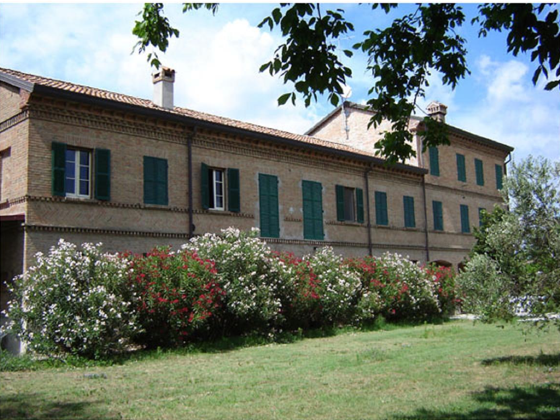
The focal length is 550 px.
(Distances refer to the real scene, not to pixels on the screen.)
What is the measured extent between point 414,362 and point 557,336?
214 inches

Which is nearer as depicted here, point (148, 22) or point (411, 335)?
point (148, 22)

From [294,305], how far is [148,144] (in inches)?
239

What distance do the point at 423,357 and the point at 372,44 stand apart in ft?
20.0

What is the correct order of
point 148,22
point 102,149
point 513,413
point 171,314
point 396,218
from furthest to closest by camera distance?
point 396,218, point 102,149, point 171,314, point 148,22, point 513,413

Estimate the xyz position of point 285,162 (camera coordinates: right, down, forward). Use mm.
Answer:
(197, -1665, 19459)

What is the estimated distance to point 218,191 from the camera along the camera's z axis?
1738 centimetres

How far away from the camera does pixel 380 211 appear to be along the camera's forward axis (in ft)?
74.7

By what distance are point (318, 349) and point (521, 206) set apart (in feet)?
18.0

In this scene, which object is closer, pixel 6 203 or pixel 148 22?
pixel 148 22

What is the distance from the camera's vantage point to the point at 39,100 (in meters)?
13.4

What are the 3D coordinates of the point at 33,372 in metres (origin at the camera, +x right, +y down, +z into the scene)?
(-4.44, 2.92, 9.95)

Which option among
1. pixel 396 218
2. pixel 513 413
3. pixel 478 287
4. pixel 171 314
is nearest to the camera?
pixel 513 413

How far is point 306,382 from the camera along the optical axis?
8420 millimetres

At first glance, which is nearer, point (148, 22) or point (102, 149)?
point (148, 22)

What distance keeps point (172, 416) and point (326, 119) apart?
24300 mm

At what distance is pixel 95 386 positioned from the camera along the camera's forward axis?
8.34m

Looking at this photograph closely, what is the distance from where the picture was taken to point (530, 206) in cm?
932

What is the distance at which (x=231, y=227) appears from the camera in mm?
15157

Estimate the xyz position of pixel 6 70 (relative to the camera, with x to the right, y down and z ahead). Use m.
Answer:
(-7.16, -3.65, 14.52)

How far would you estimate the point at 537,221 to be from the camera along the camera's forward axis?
30.3 feet

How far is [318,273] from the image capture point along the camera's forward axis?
53.3 ft

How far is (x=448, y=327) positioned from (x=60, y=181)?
12.1 m
